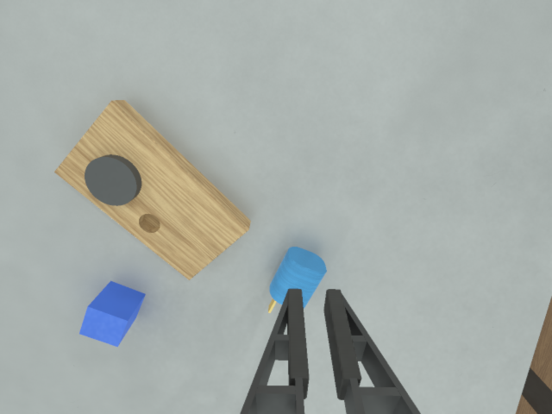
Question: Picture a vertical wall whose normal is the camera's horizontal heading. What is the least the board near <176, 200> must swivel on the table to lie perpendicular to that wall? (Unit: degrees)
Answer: around 43°

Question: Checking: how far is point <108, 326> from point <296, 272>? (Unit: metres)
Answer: around 0.128 m

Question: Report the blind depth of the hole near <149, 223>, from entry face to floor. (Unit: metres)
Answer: around 0.008 m

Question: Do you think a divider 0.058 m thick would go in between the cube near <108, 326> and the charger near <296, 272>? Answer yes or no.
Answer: yes

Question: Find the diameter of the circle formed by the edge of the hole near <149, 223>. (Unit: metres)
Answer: around 0.013 m

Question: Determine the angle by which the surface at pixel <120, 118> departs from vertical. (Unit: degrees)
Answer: around 90°

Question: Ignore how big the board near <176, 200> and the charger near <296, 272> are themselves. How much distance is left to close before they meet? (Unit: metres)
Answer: around 0.029 m

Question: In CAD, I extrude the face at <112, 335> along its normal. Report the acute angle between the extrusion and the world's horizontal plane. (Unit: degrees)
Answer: around 90°

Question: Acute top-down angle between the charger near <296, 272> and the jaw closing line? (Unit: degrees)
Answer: around 67°

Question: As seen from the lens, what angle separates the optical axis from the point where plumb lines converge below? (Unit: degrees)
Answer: around 22°

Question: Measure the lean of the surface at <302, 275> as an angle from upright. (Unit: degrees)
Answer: around 89°

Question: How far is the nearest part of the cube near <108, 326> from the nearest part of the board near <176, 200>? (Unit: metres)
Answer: around 0.043 m

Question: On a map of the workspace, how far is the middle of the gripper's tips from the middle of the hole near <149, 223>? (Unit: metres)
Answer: around 0.096 m

